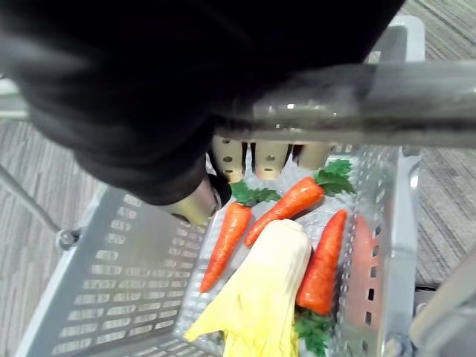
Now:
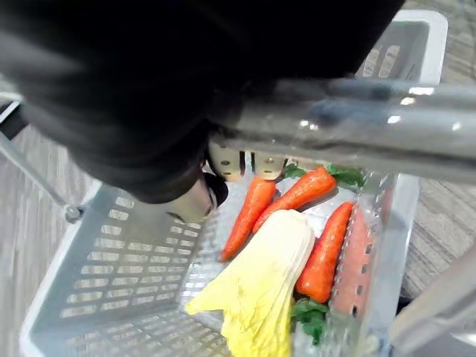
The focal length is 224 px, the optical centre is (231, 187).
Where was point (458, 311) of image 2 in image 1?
out of view
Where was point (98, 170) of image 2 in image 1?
on the gripper
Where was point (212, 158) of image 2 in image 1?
on the gripper
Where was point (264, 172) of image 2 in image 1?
on the gripper
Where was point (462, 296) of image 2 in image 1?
out of view
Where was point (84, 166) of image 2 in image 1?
on the gripper
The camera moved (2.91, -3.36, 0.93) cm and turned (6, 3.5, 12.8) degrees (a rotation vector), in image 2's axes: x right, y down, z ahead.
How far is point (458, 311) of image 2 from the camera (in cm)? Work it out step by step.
Match in image 1: out of view, so can't triangulate
Depth ≈ 8.1 cm
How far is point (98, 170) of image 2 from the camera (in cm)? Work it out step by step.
Match in image 1: it moves with the camera, so can't triangulate
Depth ≈ 6.5 cm
